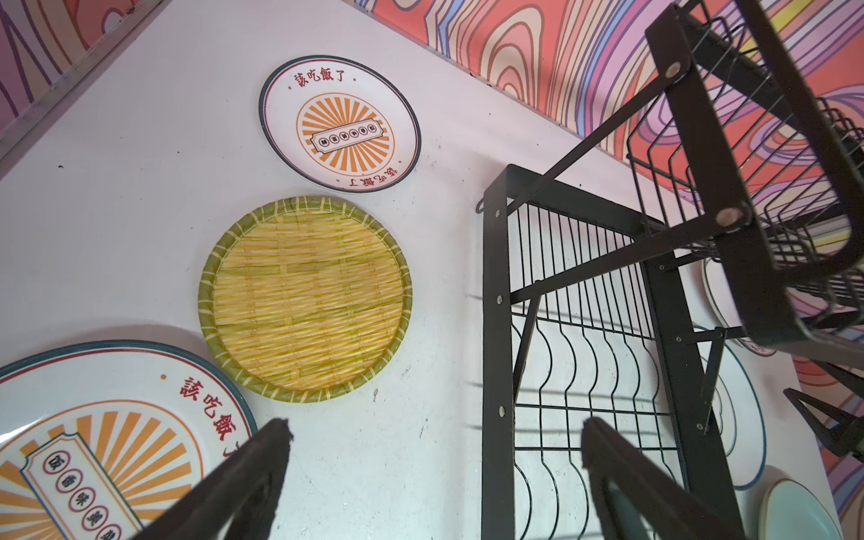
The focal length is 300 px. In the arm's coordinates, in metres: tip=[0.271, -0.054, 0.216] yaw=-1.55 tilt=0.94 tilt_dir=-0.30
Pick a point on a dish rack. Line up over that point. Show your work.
Dish rack: pixel (589, 336)
Spot straight below the gripper: (341, 417)
Error right in the picture ≈ 0.305 m
Error up in the picture ≈ 0.084 m
Picture right, in the arm's axes = (cos(yaw), sin(yaw)) = (cos(-1.55), sin(-1.55)) = (0.021, -1.000)
Picture up, in the arm's axes = (-sin(yaw), cos(yaw)) = (1.000, 0.021)
Move = error right × picture right + error up × picture up = 0.305 × (0.021, -1.000) + 0.084 × (1.000, 0.021) = (0.090, -0.303) m
Goal = tip + move = (0.271, -0.054) + (0.090, -0.303) = (0.361, -0.357) m
Distance to move = √(0.090² + (-0.303)²) = 0.316 m
Lined up to begin with (within 0.02 m)? 0.316 ≥ 0.02, so no
